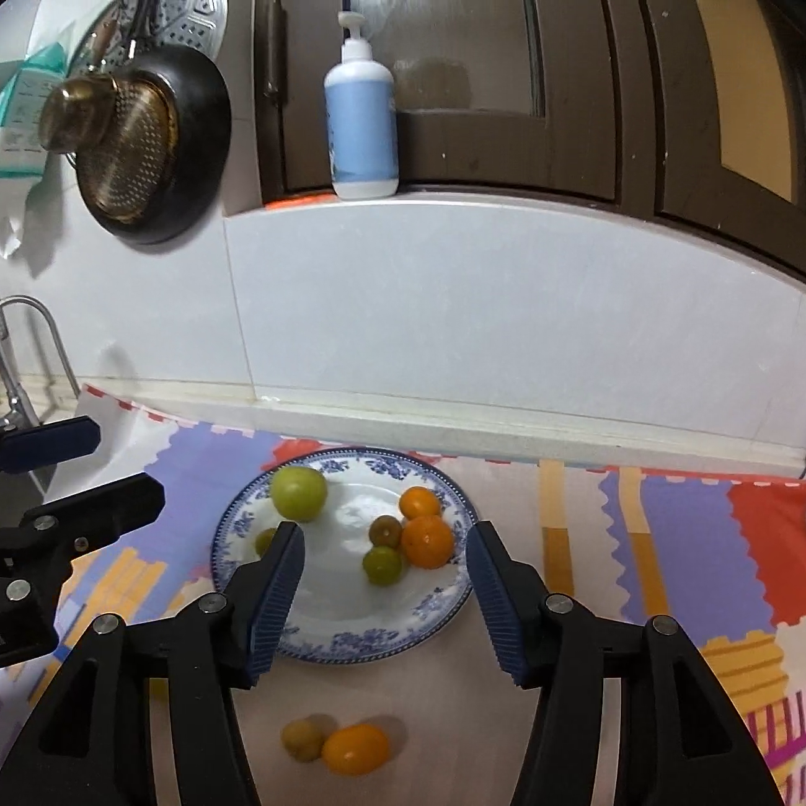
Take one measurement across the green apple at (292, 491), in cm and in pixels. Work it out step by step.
True size ≈ 5.0 cm
Endpoints: (268, 485), (325, 501)
Size in the image = √((325 - 268)² + (501 - 485)²) = 59 px
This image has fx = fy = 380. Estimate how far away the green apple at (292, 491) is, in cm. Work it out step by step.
Depth = focal length × true size / size in the image = 380 × 5.0 / 59 = 32.2 cm
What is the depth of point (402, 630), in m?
0.227
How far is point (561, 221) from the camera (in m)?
0.244
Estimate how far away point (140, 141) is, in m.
0.218
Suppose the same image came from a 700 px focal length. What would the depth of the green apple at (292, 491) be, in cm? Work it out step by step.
Depth = focal length × true size / size in the image = 700 × 5.0 / 59 = 59.3 cm
